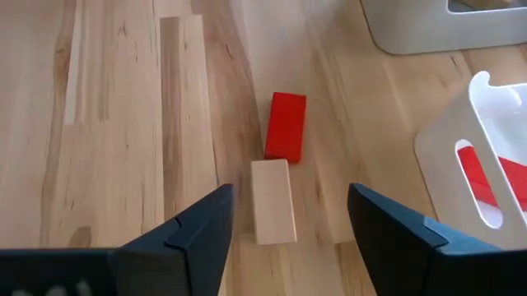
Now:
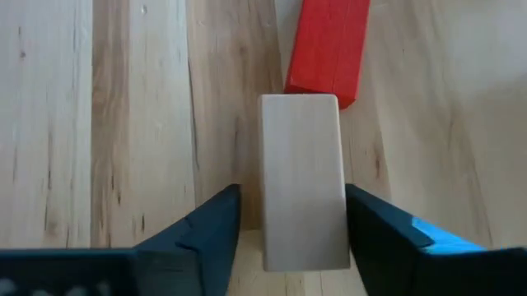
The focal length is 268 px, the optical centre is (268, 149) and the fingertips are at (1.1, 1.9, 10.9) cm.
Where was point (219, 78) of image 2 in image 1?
[229, 152]
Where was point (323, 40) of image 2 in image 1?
[282, 129]
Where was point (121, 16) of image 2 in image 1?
[176, 121]
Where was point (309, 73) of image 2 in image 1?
[275, 148]
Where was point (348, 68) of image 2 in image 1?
[295, 143]
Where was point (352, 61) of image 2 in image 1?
[297, 139]
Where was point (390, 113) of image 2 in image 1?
[323, 166]
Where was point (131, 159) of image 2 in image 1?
[184, 200]
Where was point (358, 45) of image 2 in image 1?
[300, 130]
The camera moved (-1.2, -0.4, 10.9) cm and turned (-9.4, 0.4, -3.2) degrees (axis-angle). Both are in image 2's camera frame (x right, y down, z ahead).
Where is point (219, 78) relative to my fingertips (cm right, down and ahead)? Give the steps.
Match in image 1: (229, 152)
Lens distortion: small
With the camera's turn undone = (229, 152) rotated by (9.4, -0.4, 3.2) degrees = (228, 105)
Shift in y = 105 − 78 = 27 px
Pixels from centre = 105 − 149 = -44 px
Depth = (focal length × move down − pixels from centre × move ahead) ÷ shift = (268 × (-0.4) − (-44) × 10.9) ÷ 27 = (-107.2 − (-479.6)) ÷ 27 = 372.4 ÷ 27 = 13.8 cm
Right of the camera = (x − centre x) × depth ÷ focal length = (219 − 268) × 13.8 ÷ 268 = -2.5 cm
Down from the camera = (y − centre y) × depth ÷ focal length = (78 − 149) × 13.8 ÷ 268 = -3.7 cm
Offset = (right, down, depth) − fingertips = (-2.5, -3.7, 13.8) − (1.1, 1.9, 10.9) = (-3.6, -5.6, 2.9) cm
Between the fingers? no
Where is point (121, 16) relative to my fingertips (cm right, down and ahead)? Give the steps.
Match in image 1: (176, 121)
Lens distortion: small
With the camera's turn undone = (176, 121) rotated by (9.4, -0.4, 3.2) degrees = (174, 70)
Shift in y = 70 − 16 = 54 px
Pixels from centre = 70 − 149 = -79 px
Depth = (focal length × move down − pixels from centre × move ahead) ÷ shift = (268 × (-0.4) − (-79) × 10.9) ÷ 54 = (-107.2 − (-861.1)) ÷ 54 = 753.9 ÷ 54 = 14.0 cm
Right of the camera = (x − centre x) × depth ÷ focal length = (121 − 268) × 14.0 ÷ 268 = -7.7 cm
Down from the camera = (y − centre y) × depth ÷ focal length = (16 − 149) × 14.0 ÷ 268 = -6.9 cm
Offset = (right, down, depth) − fingertips = (-7.7, -6.9, 14.0) − (1.1, 1.9, 10.9) = (-8.8, -8.8, 3.1) cm
Between the fingers? no
